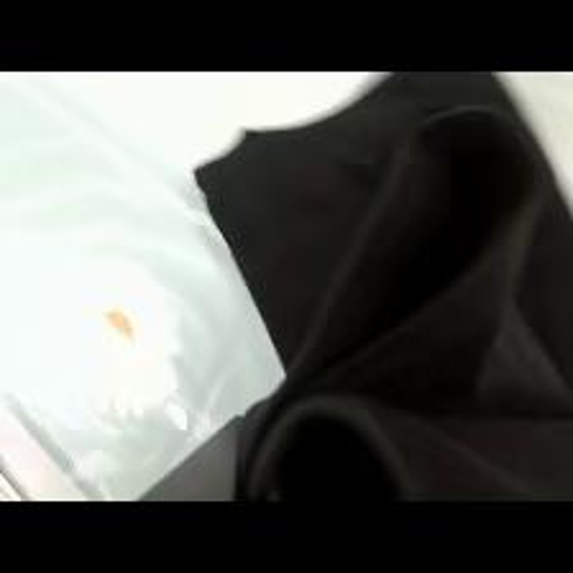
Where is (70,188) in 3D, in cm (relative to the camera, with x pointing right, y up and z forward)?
(-14.0, 10.2, 46.0)

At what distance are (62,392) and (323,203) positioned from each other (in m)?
0.287

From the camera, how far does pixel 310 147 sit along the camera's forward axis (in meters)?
0.344

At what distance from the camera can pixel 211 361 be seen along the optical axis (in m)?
0.411

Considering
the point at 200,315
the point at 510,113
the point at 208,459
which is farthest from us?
the point at 200,315

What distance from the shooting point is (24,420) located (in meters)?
0.530

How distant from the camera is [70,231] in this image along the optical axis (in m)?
0.466

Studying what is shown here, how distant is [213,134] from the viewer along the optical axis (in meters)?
0.383

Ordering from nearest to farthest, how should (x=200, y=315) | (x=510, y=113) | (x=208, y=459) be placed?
(x=208, y=459) < (x=510, y=113) < (x=200, y=315)

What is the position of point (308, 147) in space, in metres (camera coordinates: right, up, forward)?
(0.035, 0.101, 0.345)

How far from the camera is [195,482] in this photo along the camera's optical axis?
0.468ft

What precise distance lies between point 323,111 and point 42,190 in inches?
9.89

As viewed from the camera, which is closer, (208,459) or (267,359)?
(208,459)

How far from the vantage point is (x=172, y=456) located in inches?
17.50

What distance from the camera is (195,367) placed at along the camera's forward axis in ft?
1.377

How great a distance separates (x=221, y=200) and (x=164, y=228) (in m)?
0.059

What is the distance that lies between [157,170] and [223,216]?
0.233ft

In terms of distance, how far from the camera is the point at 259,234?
1.194ft

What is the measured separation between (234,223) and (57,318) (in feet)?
0.653

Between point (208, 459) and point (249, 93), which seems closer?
point (208, 459)

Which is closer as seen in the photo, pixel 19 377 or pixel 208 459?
pixel 208 459

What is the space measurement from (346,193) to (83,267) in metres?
0.230

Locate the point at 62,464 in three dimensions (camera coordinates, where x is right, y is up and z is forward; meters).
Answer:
(-0.162, -0.127, 0.512)
